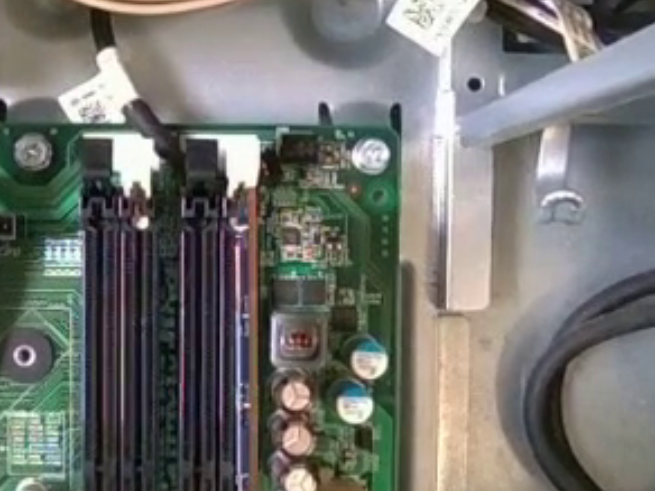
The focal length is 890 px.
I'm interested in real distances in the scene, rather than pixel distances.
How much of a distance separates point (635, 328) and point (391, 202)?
0.202ft

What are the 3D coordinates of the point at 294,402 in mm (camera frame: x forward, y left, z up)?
(180, 7, -32)

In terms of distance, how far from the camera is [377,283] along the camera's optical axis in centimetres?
19.5

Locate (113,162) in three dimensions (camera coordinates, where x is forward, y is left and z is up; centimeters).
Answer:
(17.1, 4.2, 1.6)

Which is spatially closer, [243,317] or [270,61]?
[243,317]

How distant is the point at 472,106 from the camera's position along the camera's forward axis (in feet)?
0.67

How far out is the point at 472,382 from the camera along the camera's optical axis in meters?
0.21

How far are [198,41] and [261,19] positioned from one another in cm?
1.5

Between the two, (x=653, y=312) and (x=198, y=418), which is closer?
(x=198, y=418)

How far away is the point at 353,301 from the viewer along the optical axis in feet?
0.63

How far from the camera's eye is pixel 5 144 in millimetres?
181

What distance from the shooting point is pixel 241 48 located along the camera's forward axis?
20.0 centimetres

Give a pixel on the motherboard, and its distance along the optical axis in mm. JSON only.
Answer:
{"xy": [10, 209], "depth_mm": 181}

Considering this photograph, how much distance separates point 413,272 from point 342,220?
0.02 meters

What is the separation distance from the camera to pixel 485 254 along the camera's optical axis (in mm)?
203

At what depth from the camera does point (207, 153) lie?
172 millimetres

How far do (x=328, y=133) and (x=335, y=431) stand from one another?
6.4 cm

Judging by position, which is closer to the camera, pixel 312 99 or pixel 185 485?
pixel 185 485
